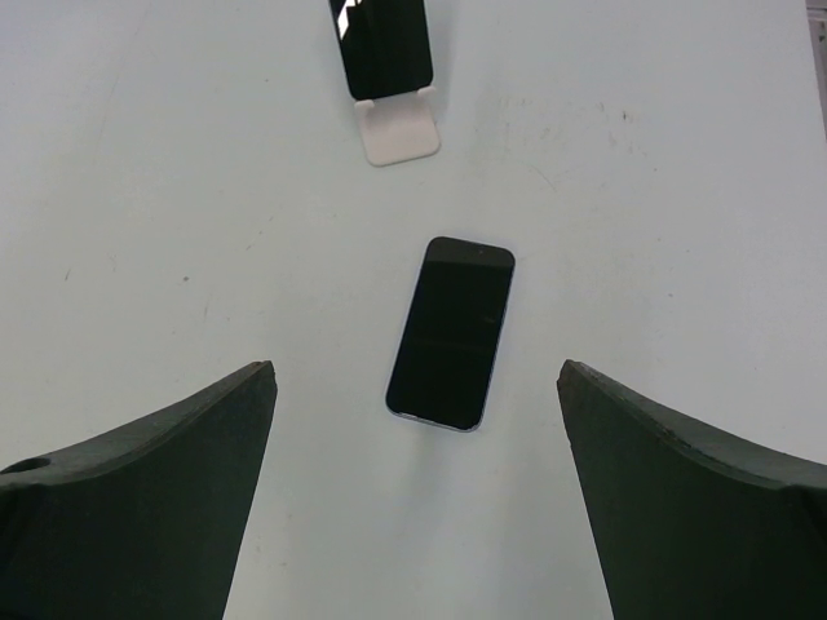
In which lateral direction, left or right, does the dark phone seen at <383, 35> sit relative to the gripper? Reply in plain English.
=> From what I can see, left.
how much further does the gripper need to advance to be level with the white phone stand seen at <397, 125>
Reply in plain English.
=> The white phone stand seen at <397, 125> is 33.1 cm ahead.
In order to align with the white phone stand seen at <397, 125>, should the arm translate left or right? Reply in plain English.
=> Left, I think.
